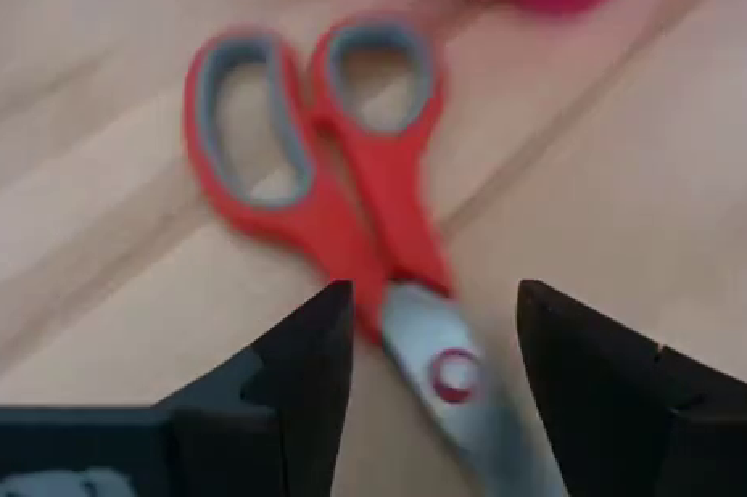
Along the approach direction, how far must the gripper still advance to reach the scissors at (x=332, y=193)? 1.2 in ahead.
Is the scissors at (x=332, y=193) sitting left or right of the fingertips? Confirmed: left.
